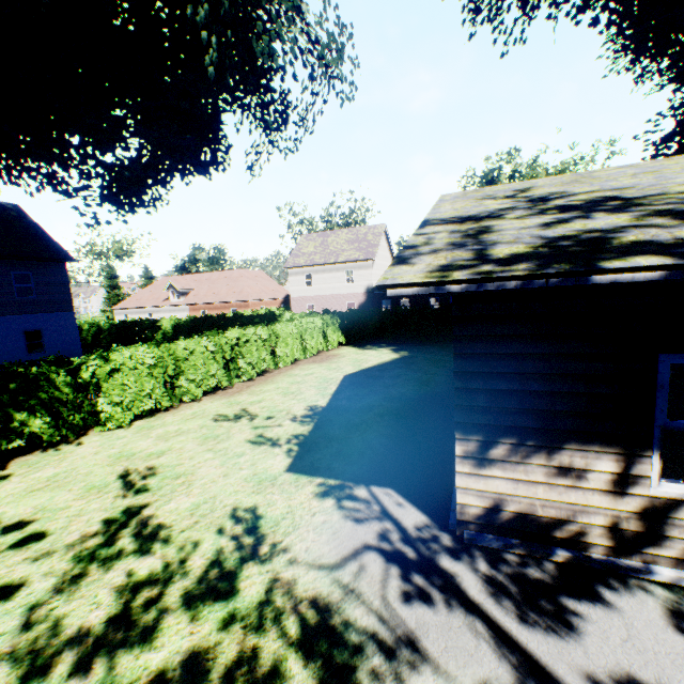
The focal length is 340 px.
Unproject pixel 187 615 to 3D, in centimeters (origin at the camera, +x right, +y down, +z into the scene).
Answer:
(-177, 313, 392)

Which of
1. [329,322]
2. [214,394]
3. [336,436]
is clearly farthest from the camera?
[329,322]

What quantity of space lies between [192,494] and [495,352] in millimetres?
5834

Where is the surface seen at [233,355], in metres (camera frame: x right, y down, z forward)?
(-4.60, 0.57, 14.49)

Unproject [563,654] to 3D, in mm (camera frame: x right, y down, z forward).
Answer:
(2110, 2974, 3254)

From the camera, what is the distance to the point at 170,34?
12.7 m

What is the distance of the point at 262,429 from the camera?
937 cm

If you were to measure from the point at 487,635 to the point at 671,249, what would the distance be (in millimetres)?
3954

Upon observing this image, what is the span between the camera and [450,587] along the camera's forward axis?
4.06 metres

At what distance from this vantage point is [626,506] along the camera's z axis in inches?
156

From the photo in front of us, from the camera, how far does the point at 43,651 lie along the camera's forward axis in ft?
11.8

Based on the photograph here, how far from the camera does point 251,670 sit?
329 centimetres

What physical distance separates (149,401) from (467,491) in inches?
397

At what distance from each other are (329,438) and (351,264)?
30.9m

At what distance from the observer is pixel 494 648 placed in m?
3.35

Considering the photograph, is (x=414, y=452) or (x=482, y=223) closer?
(x=482, y=223)

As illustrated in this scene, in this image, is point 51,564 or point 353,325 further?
point 353,325

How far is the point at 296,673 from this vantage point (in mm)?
3238

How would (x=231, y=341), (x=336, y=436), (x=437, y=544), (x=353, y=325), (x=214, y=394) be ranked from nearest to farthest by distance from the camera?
(x=437, y=544), (x=336, y=436), (x=214, y=394), (x=231, y=341), (x=353, y=325)

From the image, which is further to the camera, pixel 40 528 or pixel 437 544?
pixel 40 528

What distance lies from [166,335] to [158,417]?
2316 cm

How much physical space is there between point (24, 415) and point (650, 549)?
1221cm

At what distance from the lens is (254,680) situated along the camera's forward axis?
3207mm
